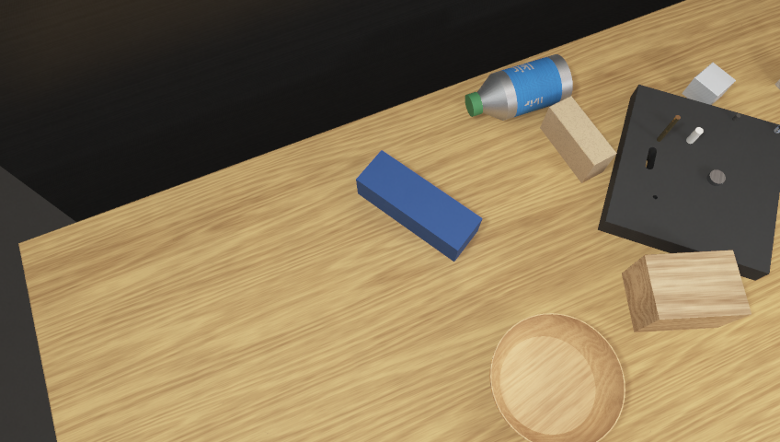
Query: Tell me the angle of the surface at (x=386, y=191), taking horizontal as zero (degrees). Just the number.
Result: 0
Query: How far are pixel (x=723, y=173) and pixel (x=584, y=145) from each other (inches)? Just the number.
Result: 7
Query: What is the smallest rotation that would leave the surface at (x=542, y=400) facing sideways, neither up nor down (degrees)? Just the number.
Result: 90
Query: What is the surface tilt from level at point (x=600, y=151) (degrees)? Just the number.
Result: 0
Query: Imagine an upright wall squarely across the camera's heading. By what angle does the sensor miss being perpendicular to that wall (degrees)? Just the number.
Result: 22
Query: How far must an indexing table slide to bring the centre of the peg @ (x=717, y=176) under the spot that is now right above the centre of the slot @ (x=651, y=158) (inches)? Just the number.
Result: 3
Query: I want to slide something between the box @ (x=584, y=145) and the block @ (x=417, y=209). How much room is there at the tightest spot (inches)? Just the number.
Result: 6
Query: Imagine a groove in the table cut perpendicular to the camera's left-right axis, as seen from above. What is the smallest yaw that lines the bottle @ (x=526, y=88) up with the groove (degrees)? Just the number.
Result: 71
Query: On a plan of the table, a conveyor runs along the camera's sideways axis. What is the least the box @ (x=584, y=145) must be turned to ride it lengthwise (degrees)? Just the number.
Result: 61
